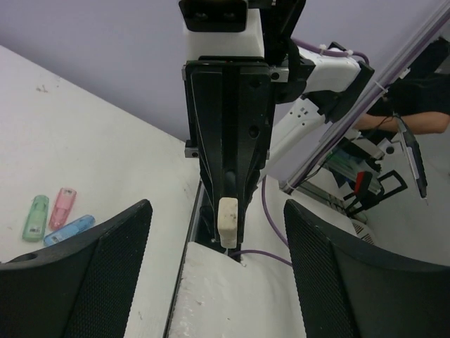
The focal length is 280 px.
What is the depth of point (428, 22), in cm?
62.4
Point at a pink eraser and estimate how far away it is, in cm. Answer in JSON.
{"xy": [66, 196], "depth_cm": 47.0}
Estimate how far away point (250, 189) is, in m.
0.239
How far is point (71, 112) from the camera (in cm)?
65.4
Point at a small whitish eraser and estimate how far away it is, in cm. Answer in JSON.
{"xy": [227, 215], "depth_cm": 17.0}
